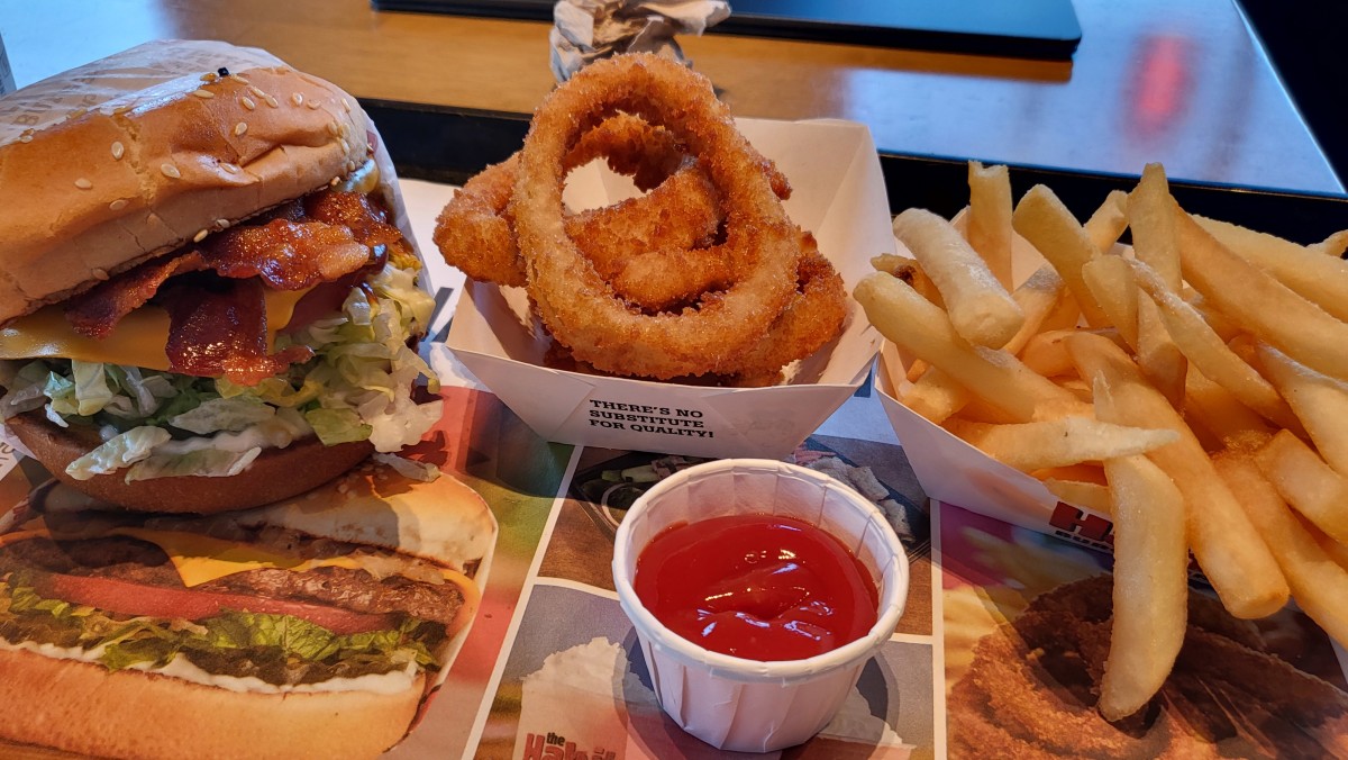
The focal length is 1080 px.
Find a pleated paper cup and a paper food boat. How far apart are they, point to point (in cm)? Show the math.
Pleated paper cup: at (740, 680), depth: about 21.5 cm
Paper food boat: at (701, 410), depth: about 28.0 cm
Offset across the image: about 5.2 cm
Depth offset = 28.0 - 21.5 = 6.5 cm
Total distance = sqrt(offset across the image^2 + depth offset^2) = sqrt(5.2^2 + 6.5^2) = 8.3 cm
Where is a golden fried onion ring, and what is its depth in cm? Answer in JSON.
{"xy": [580, 278], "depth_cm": 27.4}
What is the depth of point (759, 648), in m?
0.22
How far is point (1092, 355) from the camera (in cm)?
25.1
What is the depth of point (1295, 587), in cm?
22.7
